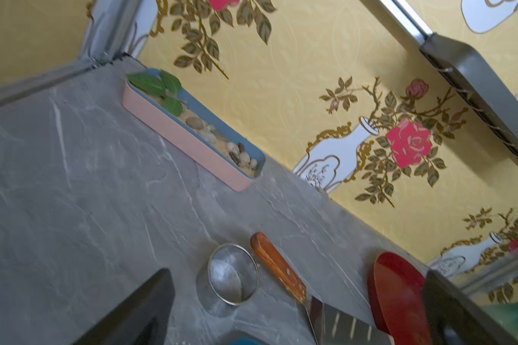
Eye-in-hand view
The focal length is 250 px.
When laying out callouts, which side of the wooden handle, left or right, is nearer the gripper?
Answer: right
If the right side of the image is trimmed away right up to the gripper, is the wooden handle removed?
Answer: no
